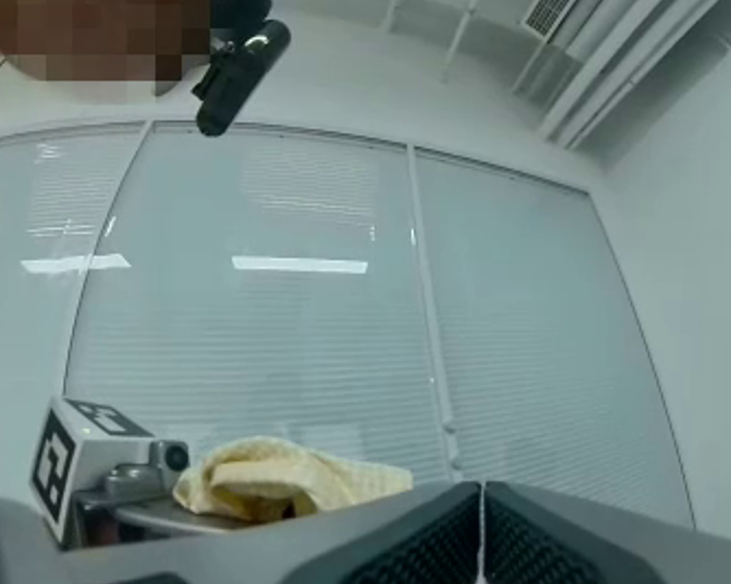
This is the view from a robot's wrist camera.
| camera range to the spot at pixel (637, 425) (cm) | 90.5 |
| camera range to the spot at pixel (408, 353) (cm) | 97.1 |
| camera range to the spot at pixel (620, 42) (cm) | 105.9 |
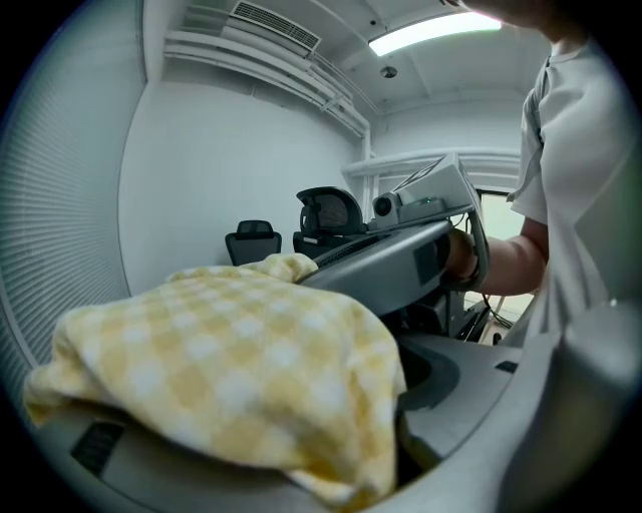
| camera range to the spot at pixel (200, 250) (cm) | 121.1 |
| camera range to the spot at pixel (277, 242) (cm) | 141.1 |
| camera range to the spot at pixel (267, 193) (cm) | 158.4 |
